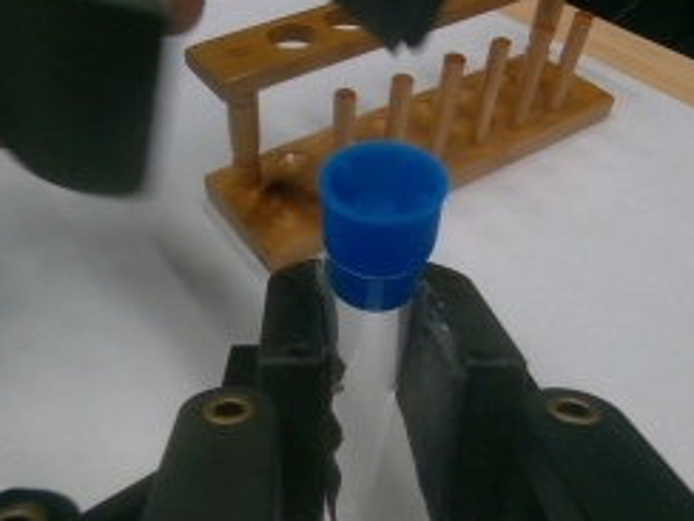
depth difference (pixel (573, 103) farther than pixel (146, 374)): 127 mm
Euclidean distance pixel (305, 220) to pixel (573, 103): 185 mm
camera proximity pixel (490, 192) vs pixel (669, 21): pixel (490, 192)
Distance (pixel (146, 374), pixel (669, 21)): 1611 mm
